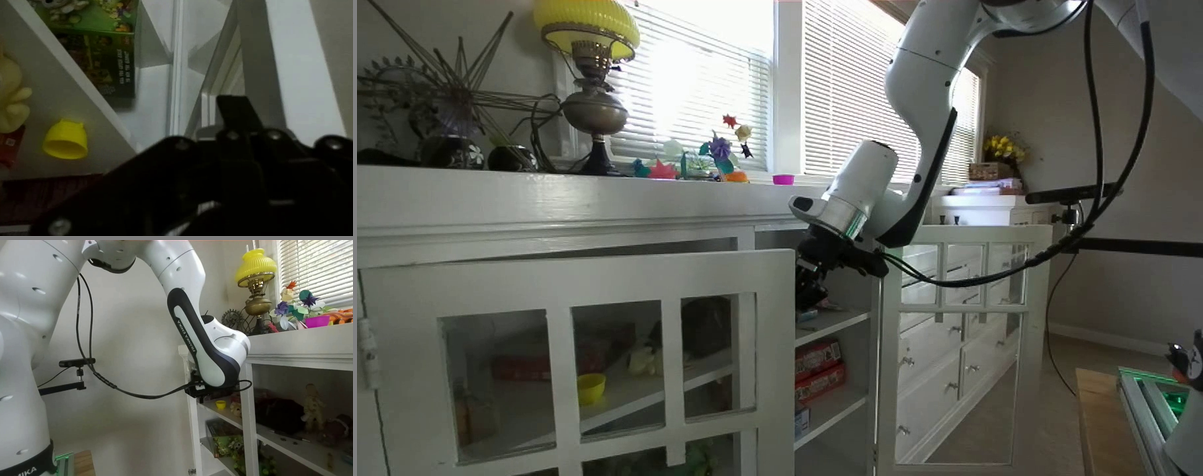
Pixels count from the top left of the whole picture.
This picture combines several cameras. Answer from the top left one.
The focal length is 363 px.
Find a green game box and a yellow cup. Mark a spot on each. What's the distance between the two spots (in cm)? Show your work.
Green game box: pixel (96, 5), depth ~ 59.4 cm
Yellow cup: pixel (66, 140), depth ~ 44.6 cm
Difference across the image ~ 19.3 cm
Depth difference = 59.4 - 44.6 = 14.8 cm
Straight-line distance = sqrt(difference across the image**2 + depth difference**2) = sqrt(19.3**2 + 14.8**2) = 24.3 cm
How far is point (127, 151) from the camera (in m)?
0.529
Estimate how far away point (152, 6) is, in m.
0.957
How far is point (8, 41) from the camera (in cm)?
34.8
